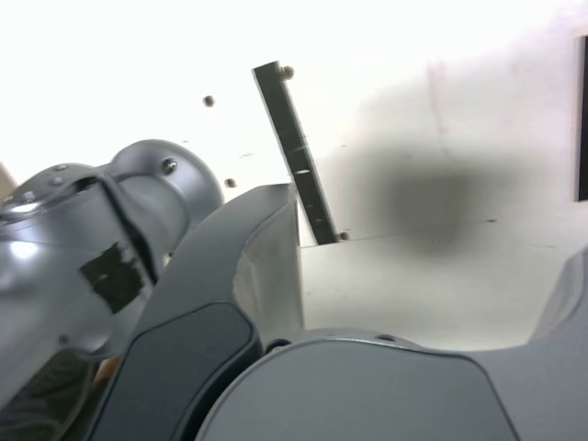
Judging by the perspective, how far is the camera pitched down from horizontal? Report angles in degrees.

About 57°.

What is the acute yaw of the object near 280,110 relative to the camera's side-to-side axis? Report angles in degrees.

About 70°.

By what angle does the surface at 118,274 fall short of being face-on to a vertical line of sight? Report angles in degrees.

About 78°.

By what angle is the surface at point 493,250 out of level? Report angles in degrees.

About 0°.

